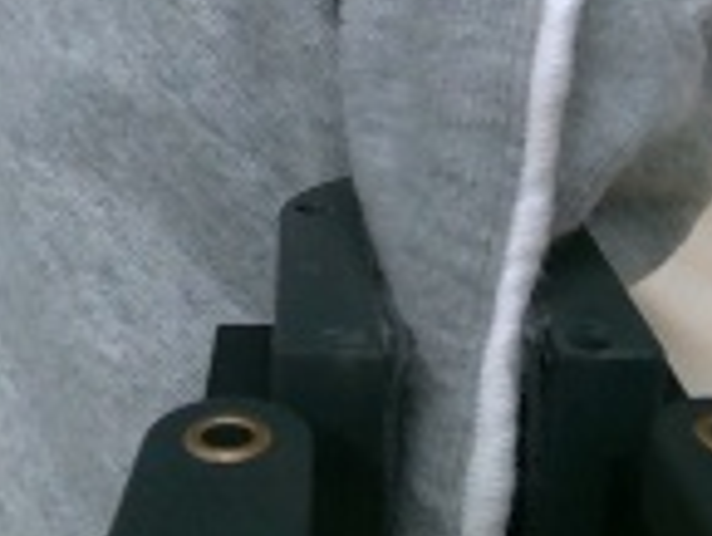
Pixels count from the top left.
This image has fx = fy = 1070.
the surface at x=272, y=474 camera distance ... 2.6 inches
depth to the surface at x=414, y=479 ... 3.3 inches
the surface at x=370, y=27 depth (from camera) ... 3.7 inches
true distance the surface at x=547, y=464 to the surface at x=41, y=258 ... 2.6 inches
